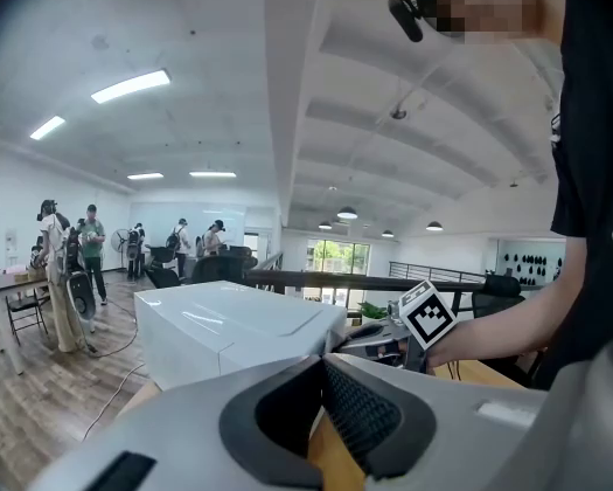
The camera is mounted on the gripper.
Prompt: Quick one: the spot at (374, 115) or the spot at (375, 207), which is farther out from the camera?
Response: The spot at (375, 207)

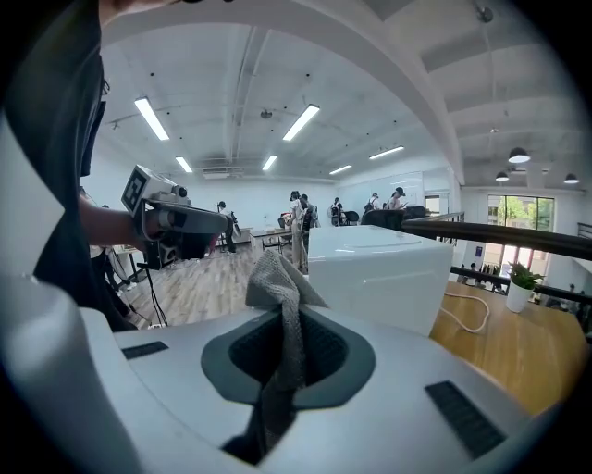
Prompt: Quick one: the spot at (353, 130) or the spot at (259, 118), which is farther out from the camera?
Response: The spot at (353, 130)

